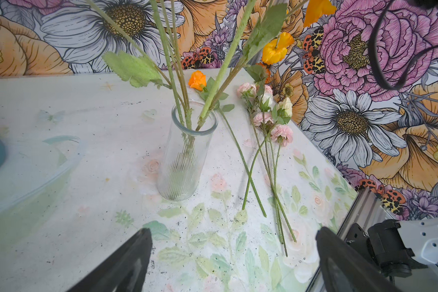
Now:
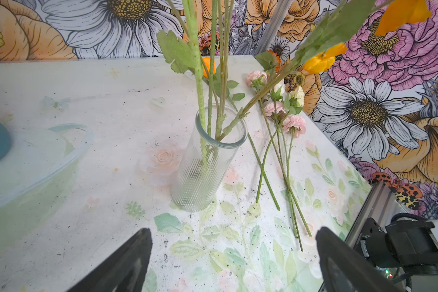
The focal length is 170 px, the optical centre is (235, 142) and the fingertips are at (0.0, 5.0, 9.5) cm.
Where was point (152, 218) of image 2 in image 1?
[141, 226]
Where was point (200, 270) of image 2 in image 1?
[186, 275]
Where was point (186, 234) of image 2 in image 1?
[174, 241]
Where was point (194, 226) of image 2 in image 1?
[181, 233]
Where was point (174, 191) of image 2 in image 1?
[162, 199]
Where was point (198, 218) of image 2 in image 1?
[186, 225]
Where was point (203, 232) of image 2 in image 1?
[191, 239]
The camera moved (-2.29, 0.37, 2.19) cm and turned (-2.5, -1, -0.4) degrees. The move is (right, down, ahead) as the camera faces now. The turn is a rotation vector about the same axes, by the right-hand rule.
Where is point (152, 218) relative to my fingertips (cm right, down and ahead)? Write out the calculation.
In image 1: (141, 226)
Lens distortion: small
With the camera's turn undone = (141, 226) rotated by (2.5, 1, 0.4) degrees = (146, 216)
Parallax in x = 146 - 152 = -6 px, too small to triangulate
Estimated depth: about 30.0 cm
Right of the camera: about -14.7 cm
Down from the camera: about 12.6 cm
Offset = (right, down, depth) - fingertips = (-14.7, 12.6, 30.0) - (0.0, 5.0, 9.5) = (-14.7, 7.6, 20.5) cm
If I closed now, would that point be between the fingertips? no
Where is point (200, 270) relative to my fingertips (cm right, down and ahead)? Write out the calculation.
In image 1: (186, 275)
Lens distortion: small
With the camera's turn undone = (186, 275) rotated by (2.5, 1, 0.4) degrees = (190, 263)
Parallax in x = 190 - 200 = -10 px
Pixels from centre = 190 - 235 = -45 px
Depth = (focal length * move right - pixels from centre * move ahead) / parallax = (170 * (-2.29) - (-45) * 2.19) / (-10) = (-389.3 - (-98.55)) / (-10) = -290.75 / (-10) = 29.1 cm
Right of the camera: about -6.0 cm
Down from the camera: about 20.5 cm
Offset = (right, down, depth) - fingertips = (-6.0, 20.5, 29.1) - (0.0, 5.0, 9.5) = (-6.0, 15.5, 19.6) cm
If I closed now, would that point be between the fingertips? no
